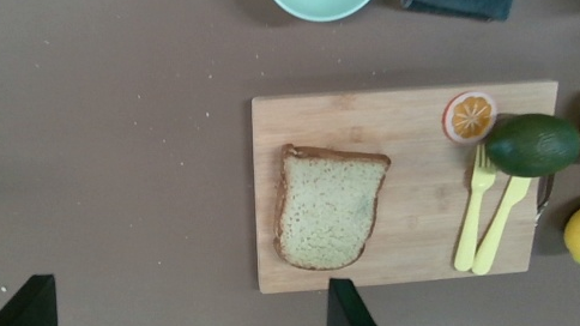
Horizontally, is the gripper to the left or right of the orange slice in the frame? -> left
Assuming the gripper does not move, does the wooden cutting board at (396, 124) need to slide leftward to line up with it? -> Yep
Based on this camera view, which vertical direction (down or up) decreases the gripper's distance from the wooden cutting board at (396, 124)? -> up
